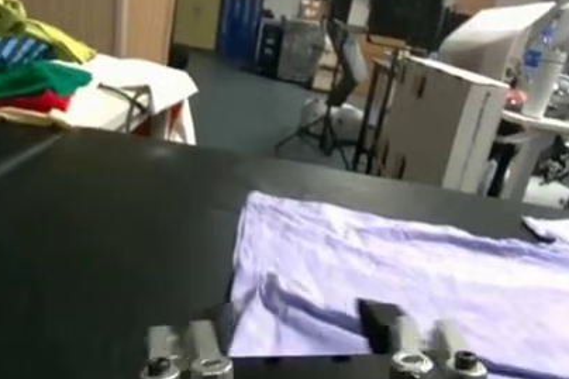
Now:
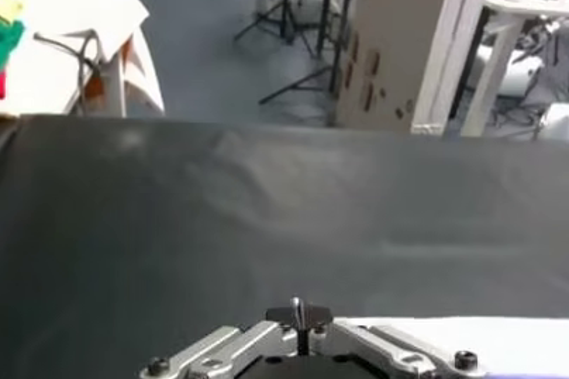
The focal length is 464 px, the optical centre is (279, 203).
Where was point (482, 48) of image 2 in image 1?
[508, 169]
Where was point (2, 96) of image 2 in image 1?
[63, 109]
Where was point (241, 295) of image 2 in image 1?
[228, 256]
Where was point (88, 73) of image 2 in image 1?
[137, 116]
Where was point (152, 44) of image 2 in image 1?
[201, 141]
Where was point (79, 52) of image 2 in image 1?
[133, 98]
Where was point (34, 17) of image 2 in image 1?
[102, 75]
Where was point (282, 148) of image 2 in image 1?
[290, 175]
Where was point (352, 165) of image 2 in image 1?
[351, 194]
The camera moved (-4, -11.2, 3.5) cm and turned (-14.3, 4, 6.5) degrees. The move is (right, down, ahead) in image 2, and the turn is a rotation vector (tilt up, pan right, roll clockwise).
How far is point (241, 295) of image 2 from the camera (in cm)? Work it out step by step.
In image 1: (228, 256)
Lens distortion: small
Corrected for the turn = (228, 256) rotated by (14.3, -4, -6.5) degrees = (195, 147)
Disparity in y = 147 - 295 = -148 px
Pixels from centre = 147 - 203 = -56 px
Depth = (focal length * move down - pixels from centre * move ahead) / disparity = (464 * (-11.2) - (-56) * 3.5) / (-148) = (-5196.8 - (-196)) / (-148) = -5000.8 / (-148) = 33.8 cm
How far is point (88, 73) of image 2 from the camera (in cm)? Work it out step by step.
In image 1: (137, 116)
Lens distortion: small
Corrected for the turn = (137, 116) rotated by (14.3, -4, -6.5) degrees = (71, 5)
Disparity in y = 5 - 73 = -68 px
Pixels from centre = 5 - 203 = -198 px
Depth = (focal length * move down - pixels from centre * move ahead) / disparity = (464 * (-11.2) - (-198) * 3.5) / (-68) = (-5196.8 - (-693)) / (-68) = -4503.8 / (-68) = 66.2 cm
